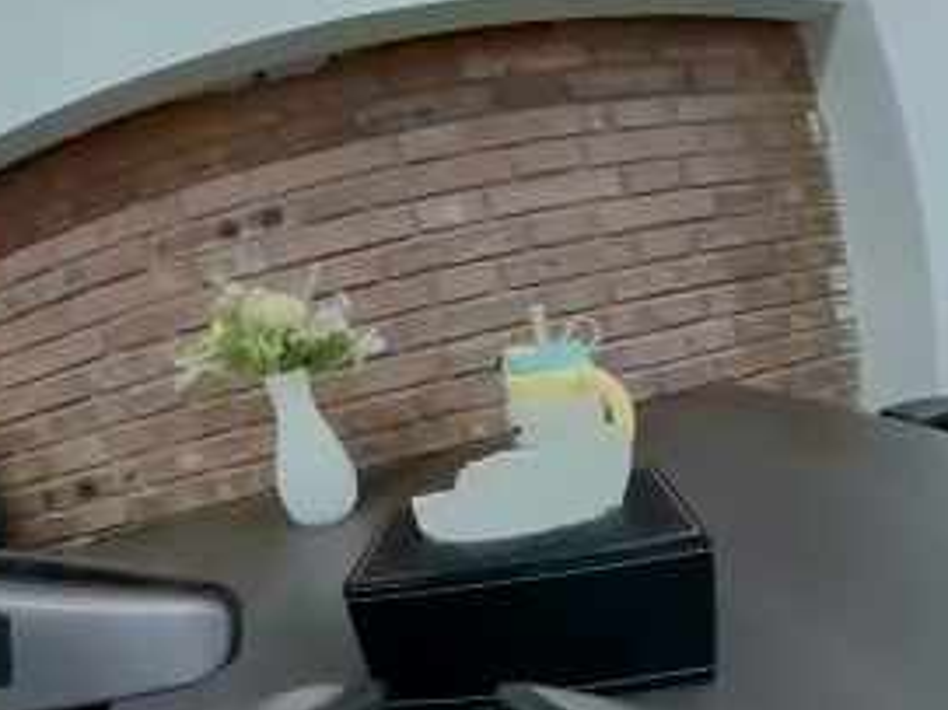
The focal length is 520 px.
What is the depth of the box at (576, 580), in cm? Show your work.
True span ≈ 20.0 cm
Edge pixels: (348, 606), (710, 566)
Span in the image = √((710 − 348)² + (606 − 566)²) = 364 px
Distance = focal length × true span ÷ span in the image = 520 × 20.0 ÷ 364 = 28.6 cm
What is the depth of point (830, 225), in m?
0.875
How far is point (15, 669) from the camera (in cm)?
10.2
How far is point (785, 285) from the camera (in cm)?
88.8
